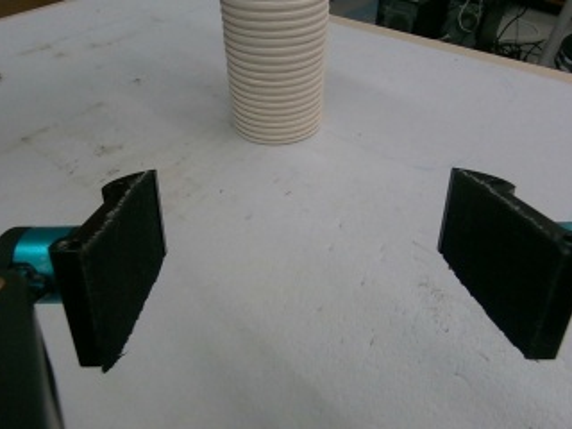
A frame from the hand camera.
Need depth of pixel (167, 392) from the camera.
A. 324 mm
B. 118 mm
C. 231 mm
D. 165 mm
-> D.
Who's closer to the camera, pixel (63, 140) or pixel (454, 220)?
A. pixel (454, 220)
B. pixel (63, 140)
-> A.
Please tell me the depth of pixel (242, 231) as seen from the camera.
A. 232 mm
B. 362 mm
-> A.
Depth reading at pixel (229, 353)?
A. 38 mm
B. 385 mm
C. 178 mm
D. 82 mm
-> C.
So how far away from us is pixel (122, 100) in this picture?
A. 1406 mm
B. 346 mm
C. 698 mm
D. 172 mm
-> B.
